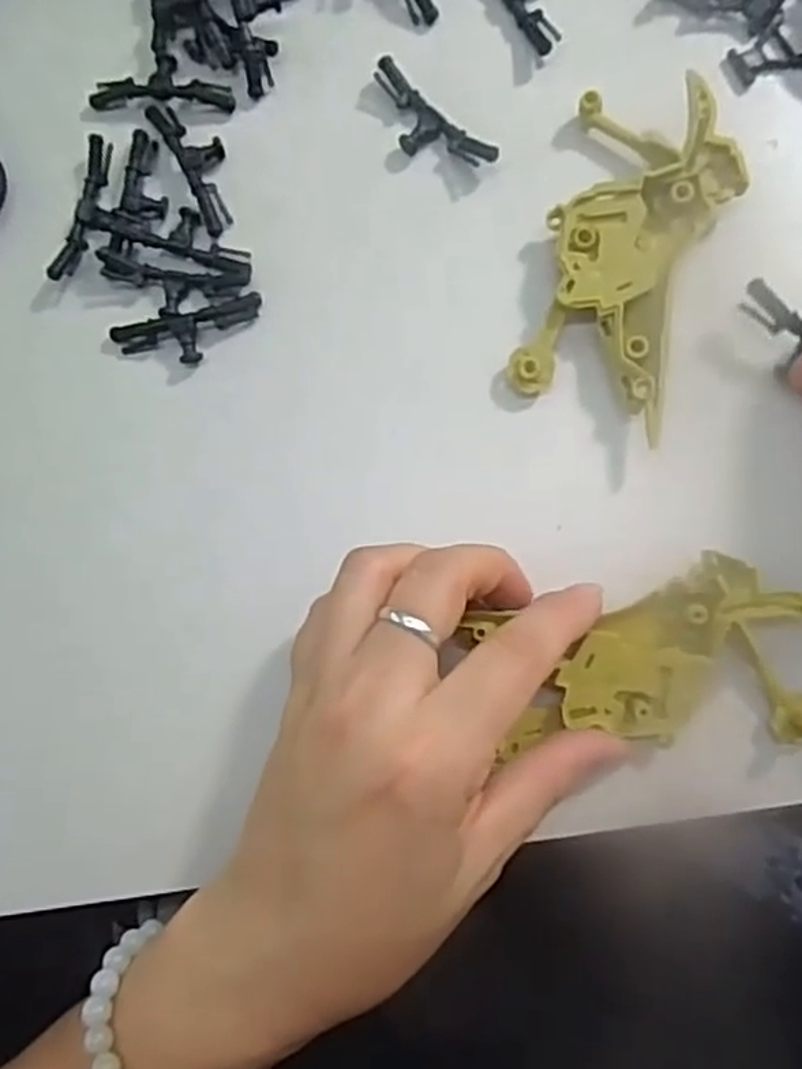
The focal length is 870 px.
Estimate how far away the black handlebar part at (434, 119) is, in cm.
27.1
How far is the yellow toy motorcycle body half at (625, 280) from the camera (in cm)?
25.6
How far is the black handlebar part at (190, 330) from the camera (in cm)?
27.4
